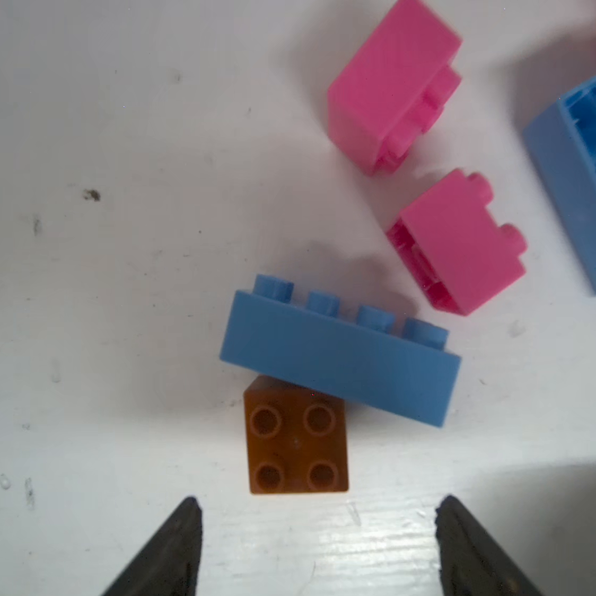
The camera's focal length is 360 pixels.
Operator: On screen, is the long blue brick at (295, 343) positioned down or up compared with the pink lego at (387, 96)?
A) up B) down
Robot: B
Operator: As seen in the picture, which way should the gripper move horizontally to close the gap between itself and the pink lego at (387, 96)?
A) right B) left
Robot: A
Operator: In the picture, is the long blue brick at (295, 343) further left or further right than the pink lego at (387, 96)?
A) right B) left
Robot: B
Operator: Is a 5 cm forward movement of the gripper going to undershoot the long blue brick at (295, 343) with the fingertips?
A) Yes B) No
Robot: B
